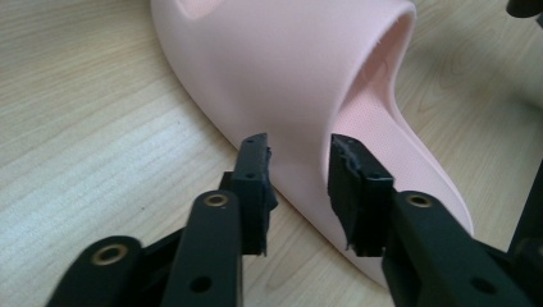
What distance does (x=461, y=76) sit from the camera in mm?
273

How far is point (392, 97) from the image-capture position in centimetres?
17.5

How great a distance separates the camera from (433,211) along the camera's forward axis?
6.8 centimetres

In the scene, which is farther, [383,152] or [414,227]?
[383,152]

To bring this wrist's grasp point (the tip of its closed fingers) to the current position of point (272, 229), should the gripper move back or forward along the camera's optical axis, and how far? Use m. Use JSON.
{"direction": "forward", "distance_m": 0.041}

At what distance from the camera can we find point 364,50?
0.108m

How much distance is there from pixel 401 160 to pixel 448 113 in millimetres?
89

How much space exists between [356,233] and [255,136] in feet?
0.159

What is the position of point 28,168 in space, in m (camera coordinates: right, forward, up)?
(-0.108, 0.123, -0.007)

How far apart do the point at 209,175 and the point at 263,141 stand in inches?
2.46

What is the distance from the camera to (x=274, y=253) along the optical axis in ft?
0.491

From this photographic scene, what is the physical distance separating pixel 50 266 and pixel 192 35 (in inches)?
4.74

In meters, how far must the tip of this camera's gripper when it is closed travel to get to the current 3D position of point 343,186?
0.027

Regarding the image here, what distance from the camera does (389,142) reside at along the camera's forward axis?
0.201m

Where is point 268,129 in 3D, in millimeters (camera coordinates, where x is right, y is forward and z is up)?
(-1, 133, 11)

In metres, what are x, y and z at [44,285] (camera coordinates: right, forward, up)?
(-0.092, 0.112, -0.054)

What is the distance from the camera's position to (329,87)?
0.110 m

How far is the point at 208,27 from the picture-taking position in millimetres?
133

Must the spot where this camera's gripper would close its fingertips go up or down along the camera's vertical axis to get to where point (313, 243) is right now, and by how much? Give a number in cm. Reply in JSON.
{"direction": "down", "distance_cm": 4.6}

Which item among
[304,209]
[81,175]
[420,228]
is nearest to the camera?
[420,228]

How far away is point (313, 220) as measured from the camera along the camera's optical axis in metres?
0.154

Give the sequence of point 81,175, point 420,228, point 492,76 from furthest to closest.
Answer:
point 492,76
point 81,175
point 420,228

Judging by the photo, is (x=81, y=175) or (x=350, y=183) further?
(x=81, y=175)

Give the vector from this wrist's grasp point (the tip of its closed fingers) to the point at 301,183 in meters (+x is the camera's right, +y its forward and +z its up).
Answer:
(0.005, 0.025, -0.009)

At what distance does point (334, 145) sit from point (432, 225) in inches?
1.69

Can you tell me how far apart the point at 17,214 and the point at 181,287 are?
0.113 meters
